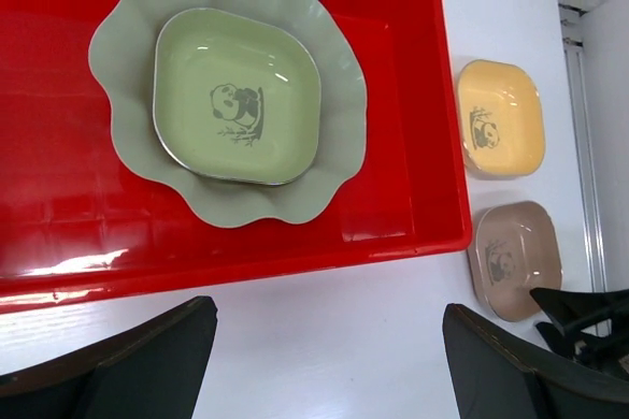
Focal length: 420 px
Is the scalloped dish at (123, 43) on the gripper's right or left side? For the scalloped dish at (123, 43), it's left.
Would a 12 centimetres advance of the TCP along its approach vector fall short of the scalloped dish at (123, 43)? yes
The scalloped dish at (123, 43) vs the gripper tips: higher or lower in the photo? In the photo, the scalloped dish at (123, 43) appears higher than the gripper tips.
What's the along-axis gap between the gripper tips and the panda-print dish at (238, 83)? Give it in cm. Around 29.7 centimetres forward.
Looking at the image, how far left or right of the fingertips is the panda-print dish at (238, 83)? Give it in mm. My estimate is 96 millimetres left.
